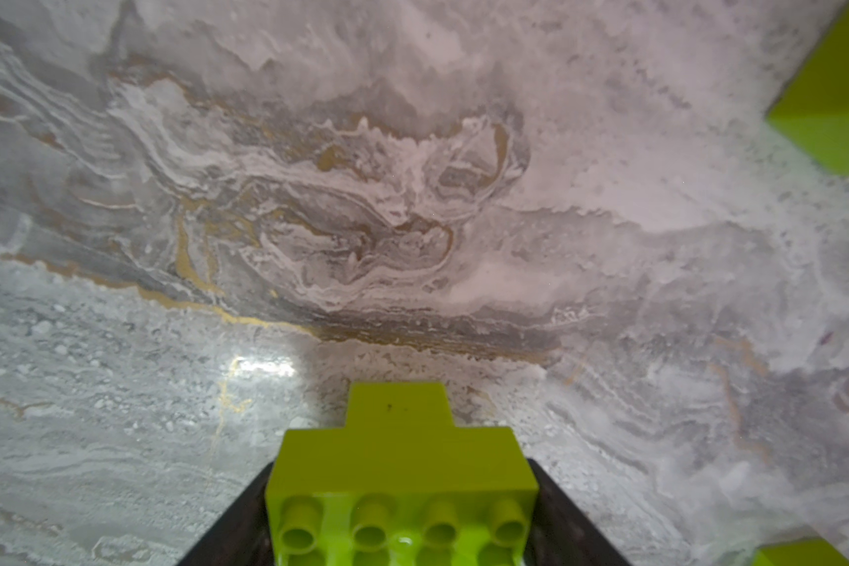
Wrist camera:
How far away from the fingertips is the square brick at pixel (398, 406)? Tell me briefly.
Roughly 1.9 cm.
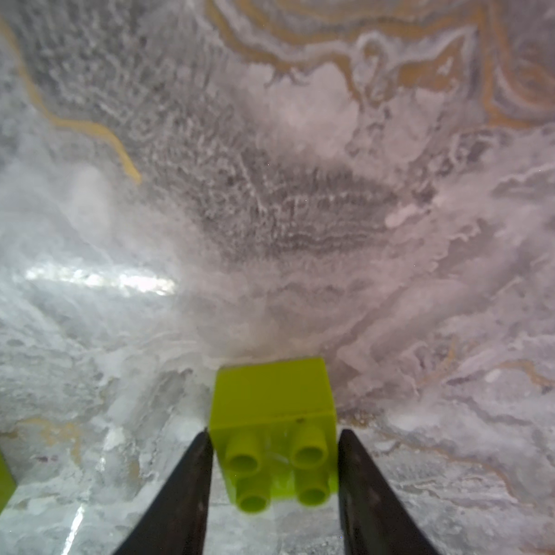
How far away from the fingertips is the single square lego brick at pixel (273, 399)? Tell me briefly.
Roughly 2.2 cm.
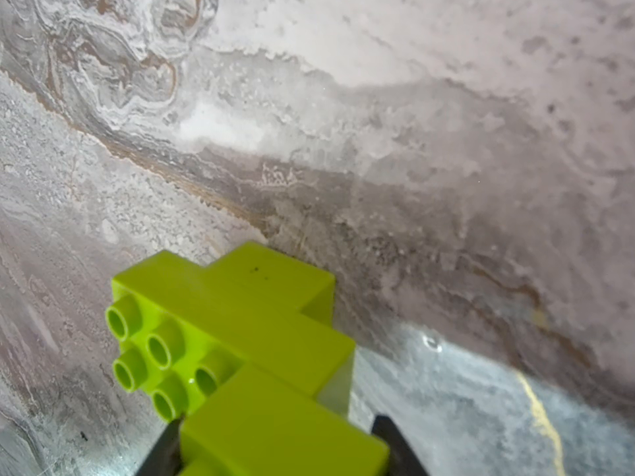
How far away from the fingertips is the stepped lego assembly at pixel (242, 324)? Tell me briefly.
Roughly 2.4 cm.
